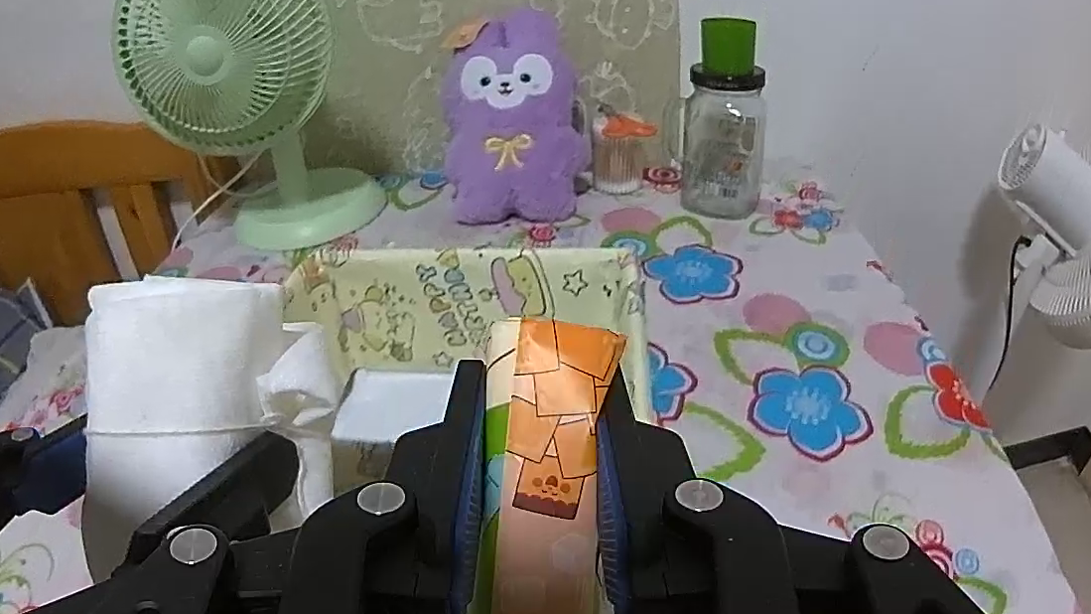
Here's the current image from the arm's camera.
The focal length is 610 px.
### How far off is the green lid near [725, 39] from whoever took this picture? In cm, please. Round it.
51 cm.

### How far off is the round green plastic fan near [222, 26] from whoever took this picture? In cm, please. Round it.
44 cm.

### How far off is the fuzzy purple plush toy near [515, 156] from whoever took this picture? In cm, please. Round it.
57 cm.

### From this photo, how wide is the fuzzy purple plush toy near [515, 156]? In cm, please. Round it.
12 cm.

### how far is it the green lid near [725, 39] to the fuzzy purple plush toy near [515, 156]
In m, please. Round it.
0.22 m.

